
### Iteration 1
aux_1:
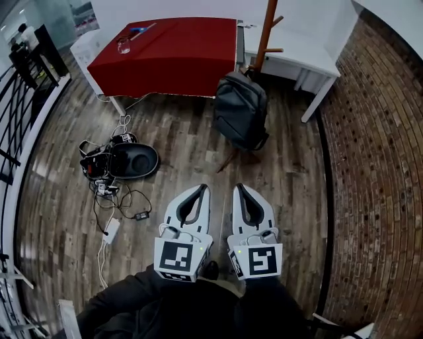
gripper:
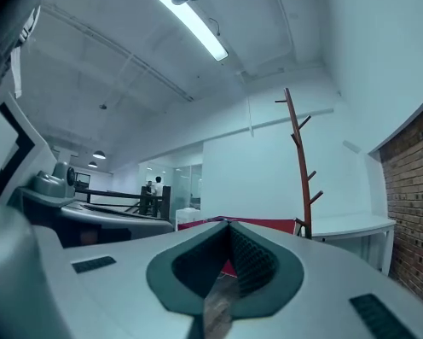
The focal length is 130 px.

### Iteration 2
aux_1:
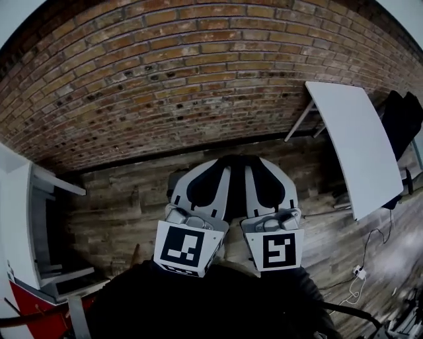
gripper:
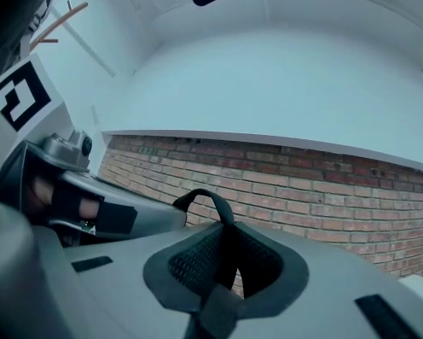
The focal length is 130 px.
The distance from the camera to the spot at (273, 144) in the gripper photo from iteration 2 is 2.1 ft.
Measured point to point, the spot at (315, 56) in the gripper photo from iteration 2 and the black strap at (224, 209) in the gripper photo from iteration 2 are 3.8 ft apart.
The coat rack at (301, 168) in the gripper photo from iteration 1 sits 1.7 ft from the camera.
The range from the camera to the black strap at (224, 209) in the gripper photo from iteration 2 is 0.4 ft.
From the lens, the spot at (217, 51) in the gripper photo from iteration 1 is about 4.3 ft away.
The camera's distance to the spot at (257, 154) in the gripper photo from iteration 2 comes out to 2.2 ft.
